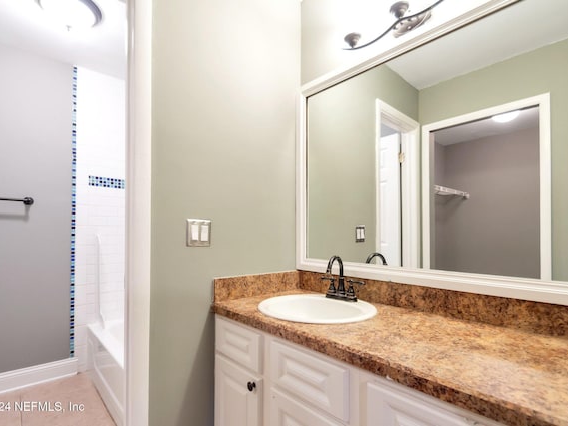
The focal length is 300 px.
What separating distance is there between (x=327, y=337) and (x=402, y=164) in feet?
2.72

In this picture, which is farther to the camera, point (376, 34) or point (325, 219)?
point (325, 219)

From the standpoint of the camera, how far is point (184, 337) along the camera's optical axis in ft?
4.08

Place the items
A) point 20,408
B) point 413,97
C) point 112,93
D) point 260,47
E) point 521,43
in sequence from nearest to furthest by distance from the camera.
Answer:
point 521,43 < point 413,97 < point 260,47 < point 20,408 < point 112,93

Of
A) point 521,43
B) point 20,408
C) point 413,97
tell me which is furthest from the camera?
point 20,408

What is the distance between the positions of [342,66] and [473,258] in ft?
3.45

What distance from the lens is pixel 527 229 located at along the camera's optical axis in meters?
0.96

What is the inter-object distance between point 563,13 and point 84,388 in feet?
10.4

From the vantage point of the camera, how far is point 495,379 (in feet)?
1.98

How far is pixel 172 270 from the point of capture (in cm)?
121

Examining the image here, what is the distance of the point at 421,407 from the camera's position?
0.65 meters

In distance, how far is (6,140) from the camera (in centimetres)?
222

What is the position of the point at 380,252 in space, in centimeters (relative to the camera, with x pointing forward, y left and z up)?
(137, -44, -18)

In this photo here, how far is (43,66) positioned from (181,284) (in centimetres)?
228

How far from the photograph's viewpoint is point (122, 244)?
268cm

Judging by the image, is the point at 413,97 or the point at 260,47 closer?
the point at 413,97

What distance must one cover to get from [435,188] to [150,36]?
1255mm

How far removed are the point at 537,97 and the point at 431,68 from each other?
406 mm

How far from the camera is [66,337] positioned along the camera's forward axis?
239cm

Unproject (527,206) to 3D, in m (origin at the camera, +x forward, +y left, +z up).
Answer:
(0.96, -0.79, 0.02)

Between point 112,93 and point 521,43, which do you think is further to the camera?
point 112,93

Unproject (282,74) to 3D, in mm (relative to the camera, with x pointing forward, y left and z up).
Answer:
(1639, 3, 748)

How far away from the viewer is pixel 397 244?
129cm
